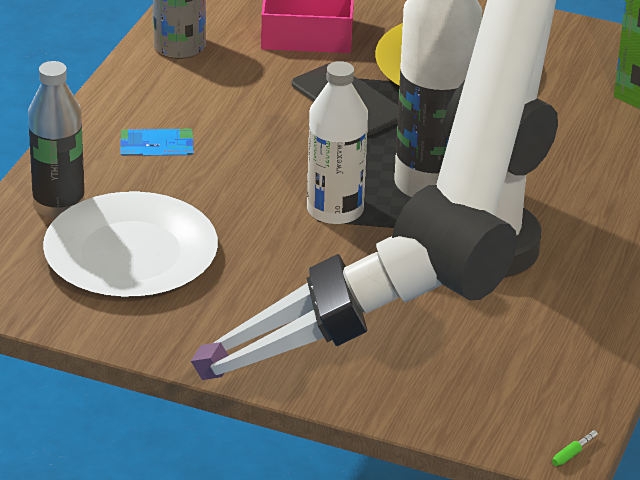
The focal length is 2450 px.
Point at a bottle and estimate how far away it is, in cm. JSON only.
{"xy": [55, 143], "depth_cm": 273.7}
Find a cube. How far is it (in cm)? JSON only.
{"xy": [208, 359], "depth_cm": 243.2}
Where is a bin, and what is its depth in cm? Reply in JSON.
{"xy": [307, 25], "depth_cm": 307.3}
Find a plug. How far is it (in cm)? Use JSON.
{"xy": [572, 449], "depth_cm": 248.9}
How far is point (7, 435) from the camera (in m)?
3.462
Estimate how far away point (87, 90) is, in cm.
301.2
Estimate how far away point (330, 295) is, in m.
2.407
